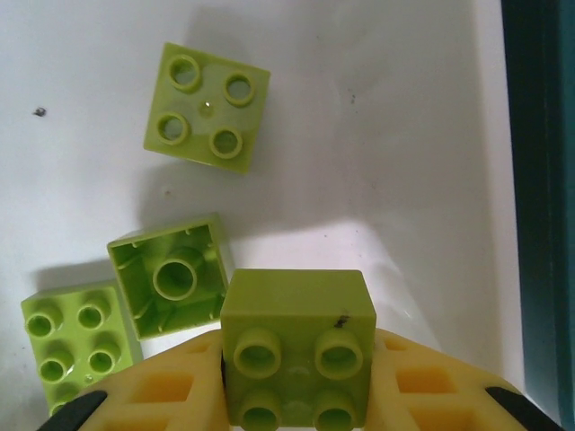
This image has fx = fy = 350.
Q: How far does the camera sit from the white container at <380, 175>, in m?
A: 0.128 m
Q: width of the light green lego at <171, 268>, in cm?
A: 3.5 cm
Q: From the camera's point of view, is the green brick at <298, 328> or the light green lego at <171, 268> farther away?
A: the light green lego
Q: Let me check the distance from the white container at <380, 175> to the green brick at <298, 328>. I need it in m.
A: 0.076 m
